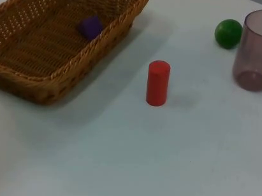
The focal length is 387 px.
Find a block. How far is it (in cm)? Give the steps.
Pixel: (90, 26)
Edge pixels: (81, 34), (101, 20)
Size in pixels = √((101 - 81)² + (34 - 20)²) = 24 px
Physical size ≈ 4.0 cm
Distance = focal length · physical size / size in pixels = 387 · 4.0 / 24 = 64.5 cm
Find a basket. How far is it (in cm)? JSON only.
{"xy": [9, 75], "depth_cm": 51.4}
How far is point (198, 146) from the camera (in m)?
0.510
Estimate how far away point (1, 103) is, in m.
0.575
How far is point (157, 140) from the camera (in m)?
0.519
